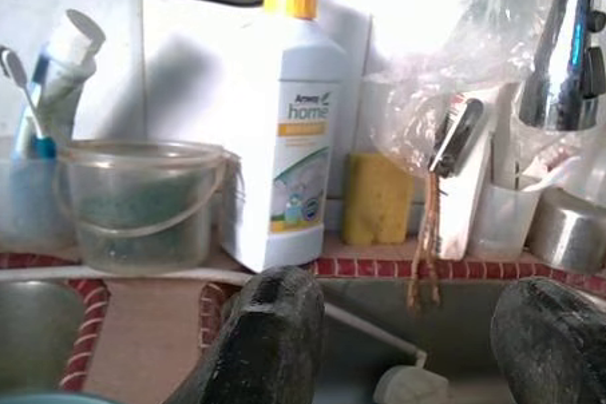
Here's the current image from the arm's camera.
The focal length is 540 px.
[request] If you sort the yellow sponge and the white detergent bottle @ (x=286, y=71) by x ascending, which is at index 0, the yellow sponge or the white detergent bottle @ (x=286, y=71)?
A. the white detergent bottle
B. the yellow sponge
[reply] A. the white detergent bottle
[request] A vertical partition drawn in the image halfway between the yellow sponge and the white detergent bottle @ (x=286, y=71) splits the picture in two. Which part holds the yellow sponge: left or right?
A. right
B. left
[reply] A. right
[request] In standard image coordinates, where y grows downward, which of the white detergent bottle @ (x=286, y=71) or the yellow sponge has the smaller y value?
A. the yellow sponge
B. the white detergent bottle
[reply] B. the white detergent bottle
